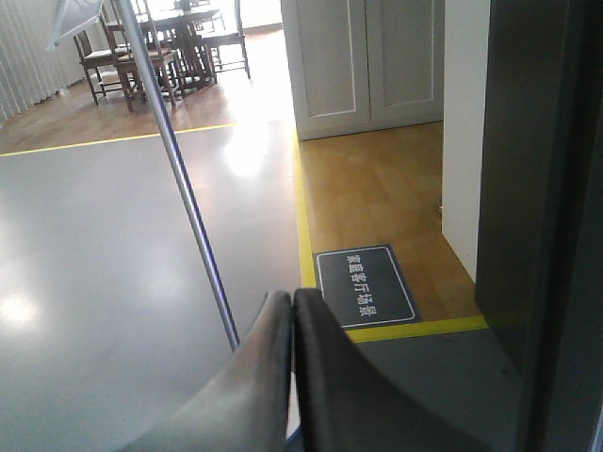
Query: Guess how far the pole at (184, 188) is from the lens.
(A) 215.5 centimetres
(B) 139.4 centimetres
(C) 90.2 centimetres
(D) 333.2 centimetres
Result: C
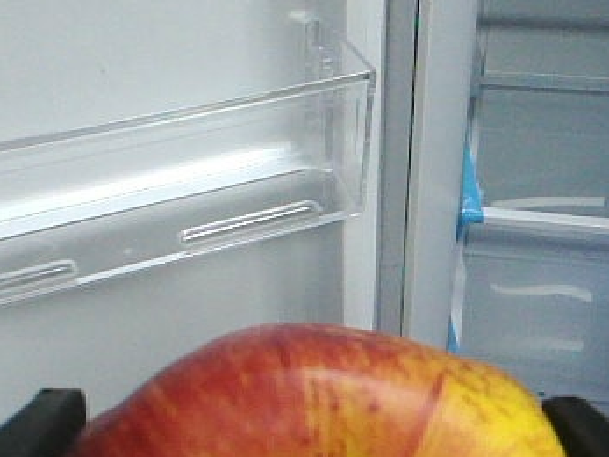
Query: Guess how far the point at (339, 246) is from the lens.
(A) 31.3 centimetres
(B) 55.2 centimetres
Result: B
